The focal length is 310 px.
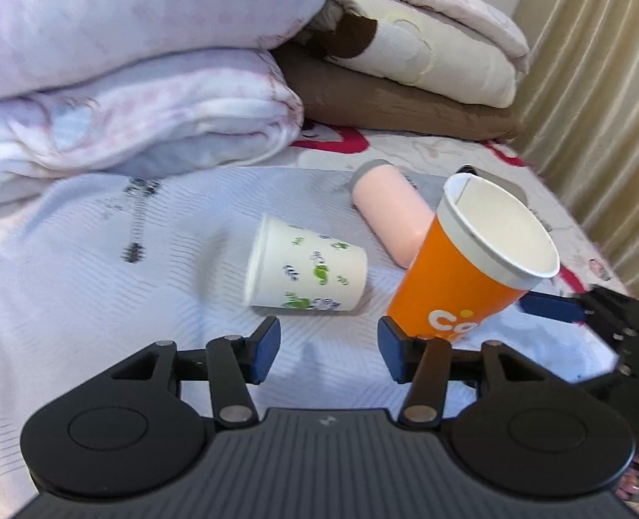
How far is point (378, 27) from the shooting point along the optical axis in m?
0.364

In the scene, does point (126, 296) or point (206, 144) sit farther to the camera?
point (206, 144)

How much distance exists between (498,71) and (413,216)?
0.525 metres

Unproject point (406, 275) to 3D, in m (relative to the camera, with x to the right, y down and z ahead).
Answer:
(0.061, 0.011, 0.215)

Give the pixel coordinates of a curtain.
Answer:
(595, 116)

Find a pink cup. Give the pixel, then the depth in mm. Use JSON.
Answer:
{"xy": [389, 212], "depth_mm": 294}

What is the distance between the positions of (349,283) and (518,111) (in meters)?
1.249

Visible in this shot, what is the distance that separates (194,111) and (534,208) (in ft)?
2.217

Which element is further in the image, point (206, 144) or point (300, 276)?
point (206, 144)

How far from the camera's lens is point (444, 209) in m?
0.159

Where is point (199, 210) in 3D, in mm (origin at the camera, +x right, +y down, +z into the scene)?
(-116, -46, 282)

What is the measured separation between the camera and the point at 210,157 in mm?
332

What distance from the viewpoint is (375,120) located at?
0.512 meters

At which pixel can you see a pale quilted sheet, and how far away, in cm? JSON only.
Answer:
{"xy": [91, 284], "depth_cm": 20.4}

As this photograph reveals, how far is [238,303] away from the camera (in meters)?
0.236

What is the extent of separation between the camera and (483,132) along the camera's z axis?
634 mm

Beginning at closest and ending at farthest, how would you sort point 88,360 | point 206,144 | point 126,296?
point 88,360
point 126,296
point 206,144

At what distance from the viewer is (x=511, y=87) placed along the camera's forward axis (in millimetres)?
547

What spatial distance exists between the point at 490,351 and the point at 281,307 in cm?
15.8

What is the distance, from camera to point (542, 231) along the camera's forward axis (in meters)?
0.172
